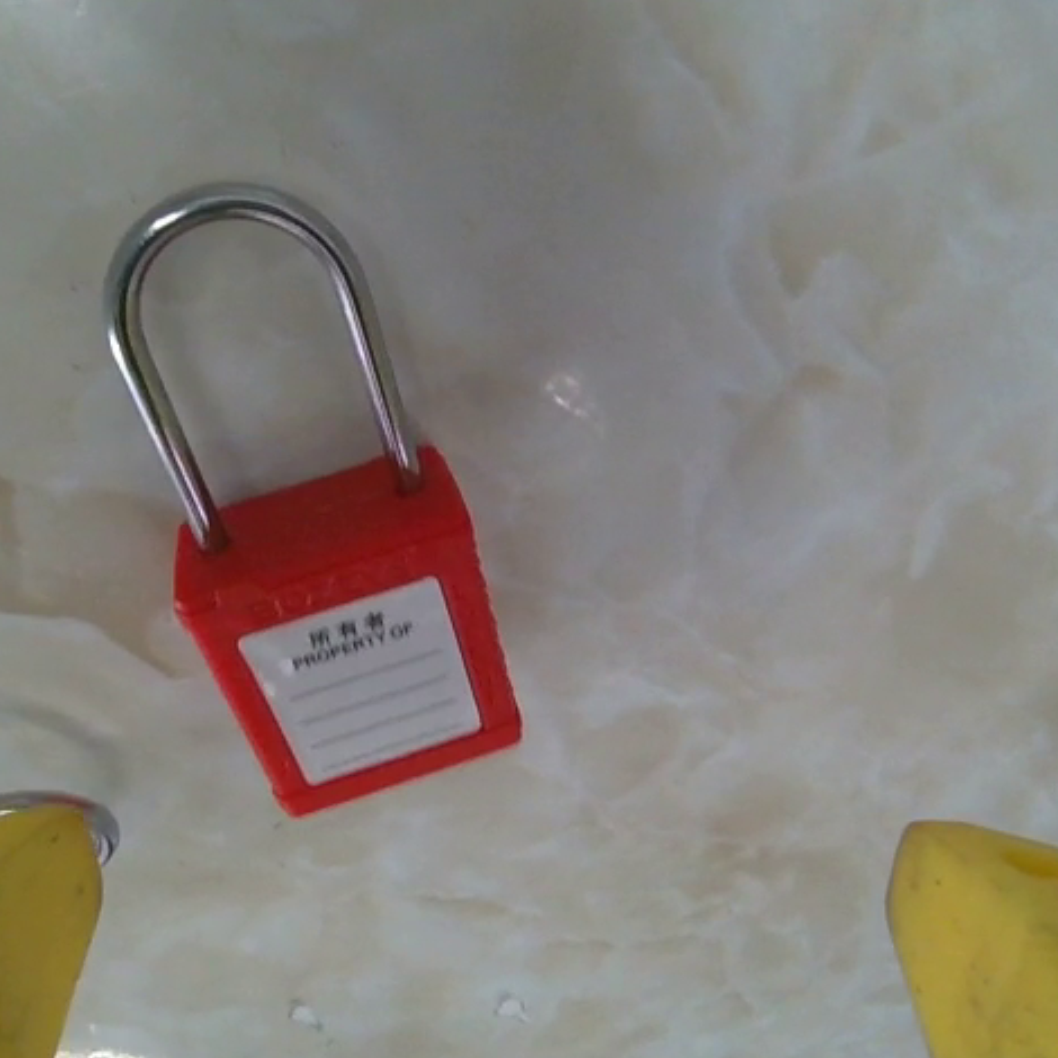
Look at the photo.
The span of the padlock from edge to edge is 33 mm.
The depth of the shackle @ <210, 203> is 103 mm.
